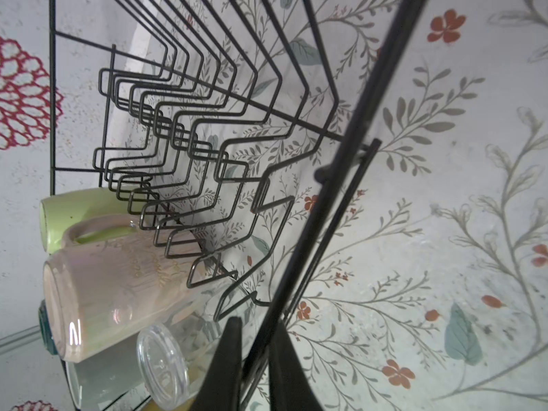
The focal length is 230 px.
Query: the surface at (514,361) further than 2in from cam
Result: Yep
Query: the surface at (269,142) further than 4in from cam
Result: Yep
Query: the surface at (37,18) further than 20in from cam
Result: Nope
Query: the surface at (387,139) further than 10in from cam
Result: Nope
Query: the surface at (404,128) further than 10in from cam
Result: Nope
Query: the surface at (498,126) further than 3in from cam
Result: Yep
